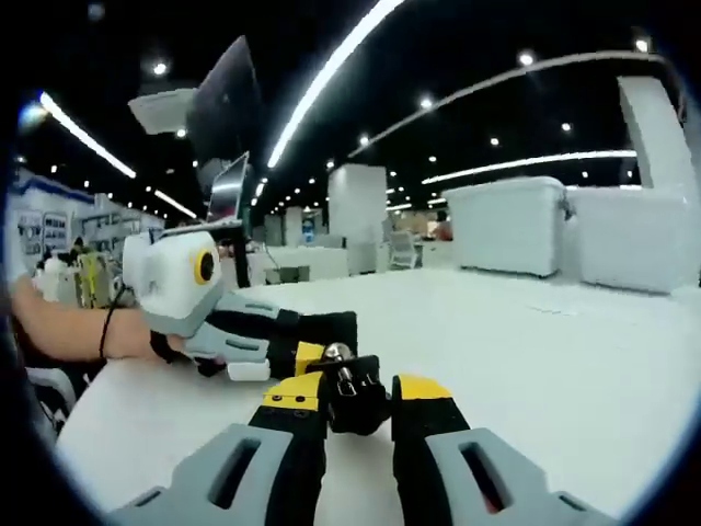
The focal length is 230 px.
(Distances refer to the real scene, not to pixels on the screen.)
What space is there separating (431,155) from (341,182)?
6.591 ft

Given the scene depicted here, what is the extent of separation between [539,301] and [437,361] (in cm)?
28.5

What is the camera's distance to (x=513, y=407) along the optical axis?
119 mm

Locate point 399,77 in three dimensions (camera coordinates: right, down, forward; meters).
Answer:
(0.481, -2.373, 2.190)

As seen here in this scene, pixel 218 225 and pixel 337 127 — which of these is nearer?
pixel 218 225

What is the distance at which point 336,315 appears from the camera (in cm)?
19.0

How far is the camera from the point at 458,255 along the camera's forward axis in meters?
0.758

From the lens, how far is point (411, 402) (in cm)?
7.5

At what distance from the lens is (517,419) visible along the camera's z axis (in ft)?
0.344

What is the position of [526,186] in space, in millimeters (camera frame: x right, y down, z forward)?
(452, -213, 489)

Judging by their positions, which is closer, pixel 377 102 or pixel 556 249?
pixel 556 249

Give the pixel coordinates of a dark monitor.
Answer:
(225, 110)

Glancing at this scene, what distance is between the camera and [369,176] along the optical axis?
4444mm

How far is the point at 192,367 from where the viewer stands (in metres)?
0.166

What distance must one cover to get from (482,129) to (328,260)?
3578mm

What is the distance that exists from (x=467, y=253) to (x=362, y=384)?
71.8cm

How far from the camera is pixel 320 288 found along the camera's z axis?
0.550 metres

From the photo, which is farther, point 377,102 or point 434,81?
point 377,102
